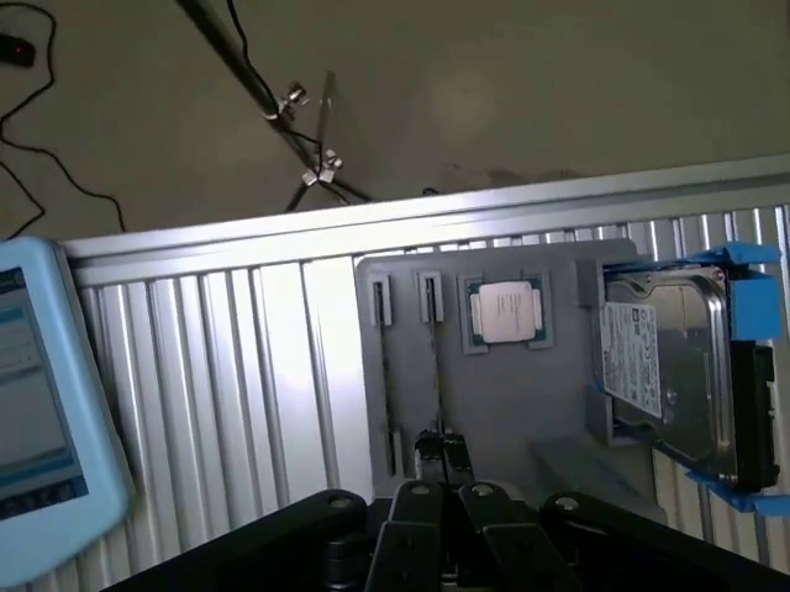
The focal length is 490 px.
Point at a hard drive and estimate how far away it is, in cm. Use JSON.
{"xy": [689, 387], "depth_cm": 23.2}
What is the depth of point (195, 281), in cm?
36.2
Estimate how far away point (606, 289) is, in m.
0.317
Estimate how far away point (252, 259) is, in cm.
36.1
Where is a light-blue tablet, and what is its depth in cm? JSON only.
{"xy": [64, 469], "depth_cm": 32.5}
